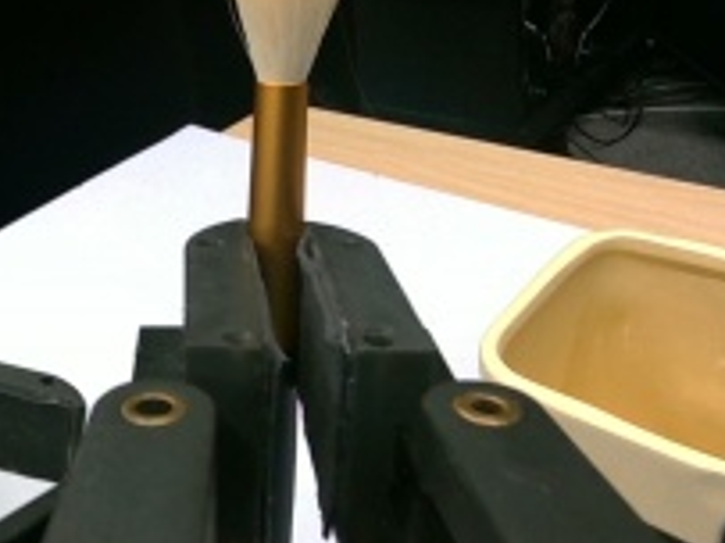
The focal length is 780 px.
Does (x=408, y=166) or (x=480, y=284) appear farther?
(x=408, y=166)

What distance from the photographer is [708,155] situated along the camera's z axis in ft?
5.853

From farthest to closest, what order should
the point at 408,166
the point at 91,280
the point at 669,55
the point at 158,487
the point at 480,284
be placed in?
the point at 669,55 → the point at 408,166 → the point at 91,280 → the point at 480,284 → the point at 158,487

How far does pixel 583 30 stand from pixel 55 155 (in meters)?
1.374

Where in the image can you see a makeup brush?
(280,80)

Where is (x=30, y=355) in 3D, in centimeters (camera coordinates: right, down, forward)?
(-18.8, 4.9, 41.6)

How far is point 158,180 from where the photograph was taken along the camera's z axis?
22.78 inches

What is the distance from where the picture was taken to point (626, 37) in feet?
6.932

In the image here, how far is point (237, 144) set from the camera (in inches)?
24.13

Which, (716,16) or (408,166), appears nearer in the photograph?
(408,166)

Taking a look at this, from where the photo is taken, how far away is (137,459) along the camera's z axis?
0.061 m

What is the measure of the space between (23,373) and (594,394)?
0.198 metres

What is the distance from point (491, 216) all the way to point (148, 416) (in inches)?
16.99

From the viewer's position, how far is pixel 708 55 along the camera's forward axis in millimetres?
1916

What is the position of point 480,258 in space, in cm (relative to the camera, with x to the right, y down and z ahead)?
(6.2, -0.7, 45.1)

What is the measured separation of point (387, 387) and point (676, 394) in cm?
22.5

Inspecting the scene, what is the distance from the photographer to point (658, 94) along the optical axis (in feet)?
6.746

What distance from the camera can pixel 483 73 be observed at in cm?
173.6
